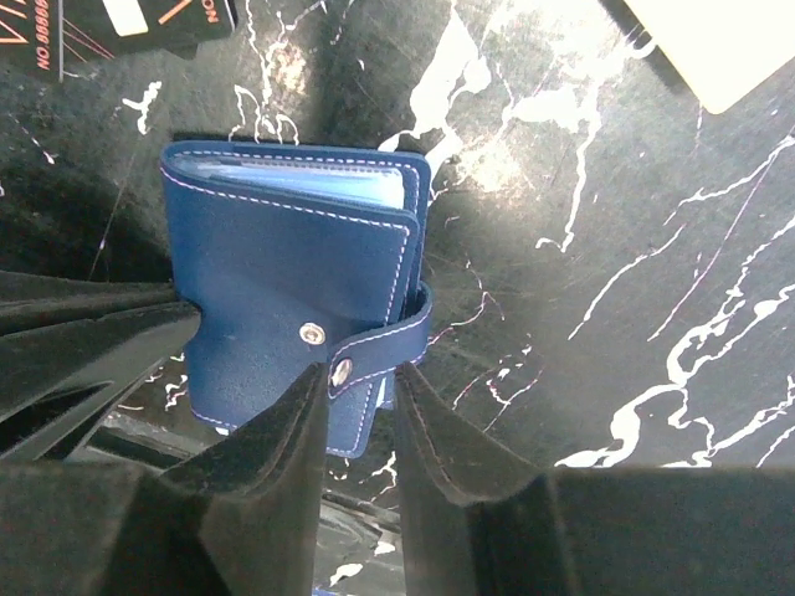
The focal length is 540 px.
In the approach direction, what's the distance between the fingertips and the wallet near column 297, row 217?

3.5 cm

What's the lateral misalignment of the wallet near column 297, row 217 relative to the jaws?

1.7 cm to the left

